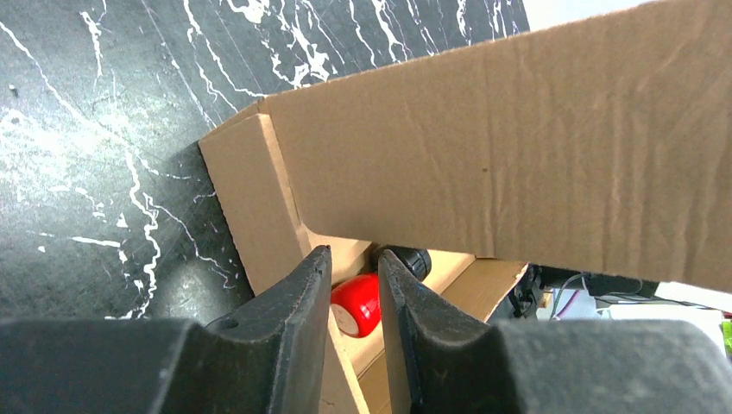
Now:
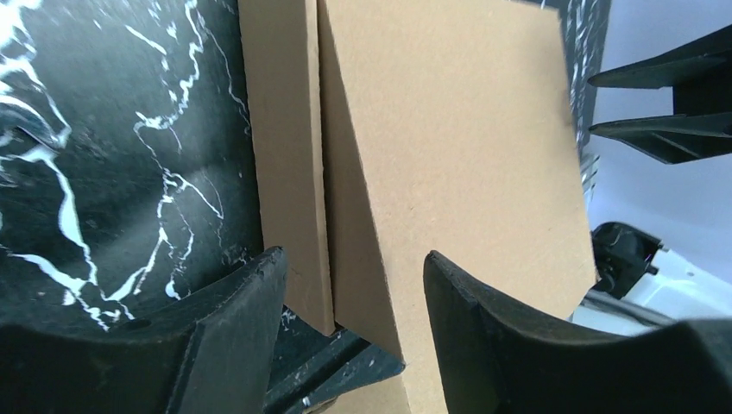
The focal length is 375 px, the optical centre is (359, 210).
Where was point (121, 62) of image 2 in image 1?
[75, 274]
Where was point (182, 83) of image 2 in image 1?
[145, 267]
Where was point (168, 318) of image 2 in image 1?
on the gripper
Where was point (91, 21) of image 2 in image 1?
[34, 247]
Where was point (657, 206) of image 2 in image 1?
hidden
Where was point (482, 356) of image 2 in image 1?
on the gripper
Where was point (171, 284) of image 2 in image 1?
out of view
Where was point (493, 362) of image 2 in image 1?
on the gripper
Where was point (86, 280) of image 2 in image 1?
out of view
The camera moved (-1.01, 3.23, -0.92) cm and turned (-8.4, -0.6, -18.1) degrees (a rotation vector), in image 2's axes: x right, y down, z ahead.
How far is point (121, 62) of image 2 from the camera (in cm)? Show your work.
Match in image 1: (75, 274)
Lens distortion: small
Corrected for the turn = (75, 274) rotated by (8.4, 0.6, 18.1) degrees = (83, 129)
Shift in y = 129 - 62 = 67 px
Pixels from centre = 129 - 210 = -81 px
Depth = (focal length * move down - pixels from centre * move ahead) / shift = (375 * 3.23 - (-81) * (-0.92)) / 67 = (1211.25 - 74.52) / 67 = 1136.73 / 67 = 17.0 cm
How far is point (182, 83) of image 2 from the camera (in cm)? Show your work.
Match in image 1: (145, 267)
Lens distortion: small
Corrected for the turn = (145, 267) rotated by (8.4, 0.6, 18.1) degrees = (151, 144)
Shift in y = 144 - 83 = 61 px
Pixels from centre = 144 - 210 = -66 px
Depth = (focal length * move down - pixels from centre * move ahead) / shift = (375 * 3.23 - (-66) * (-0.92)) / 61 = (1211.25 - 60.72) / 61 = 1150.53 / 61 = 18.9 cm
